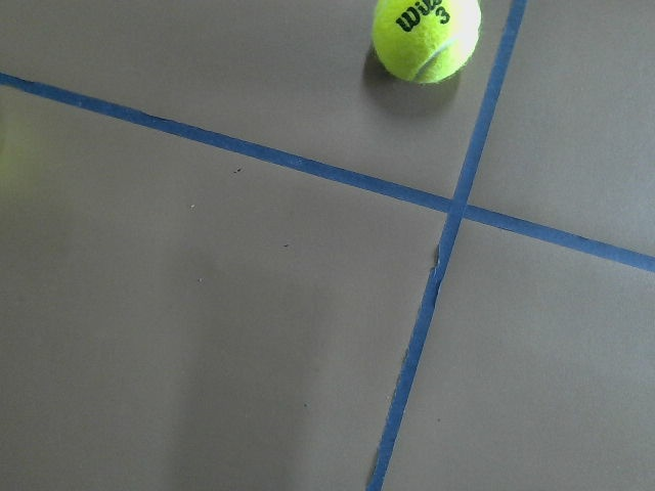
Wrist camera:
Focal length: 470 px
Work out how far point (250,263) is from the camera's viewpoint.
about 34.4 centimetres

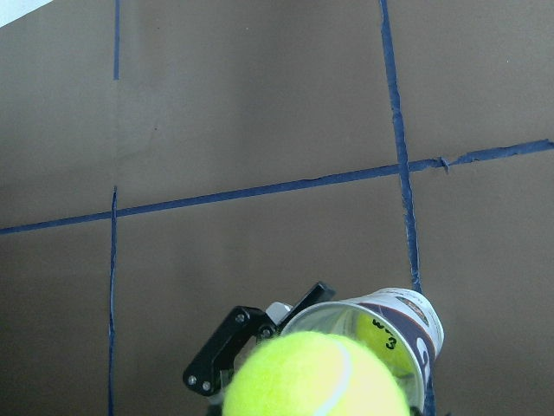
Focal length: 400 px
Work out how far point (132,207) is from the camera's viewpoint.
about 55.5 centimetres

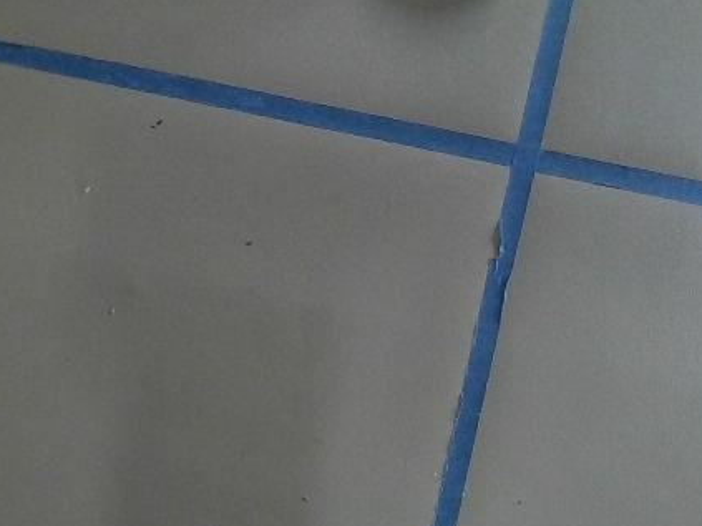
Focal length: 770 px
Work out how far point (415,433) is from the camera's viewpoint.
about 33.0 centimetres

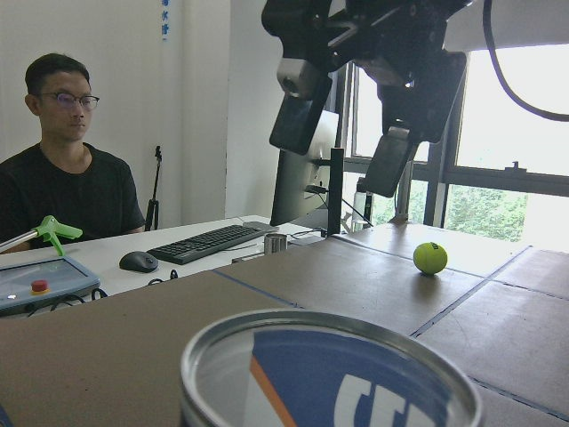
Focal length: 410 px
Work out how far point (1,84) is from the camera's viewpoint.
about 208.5 centimetres

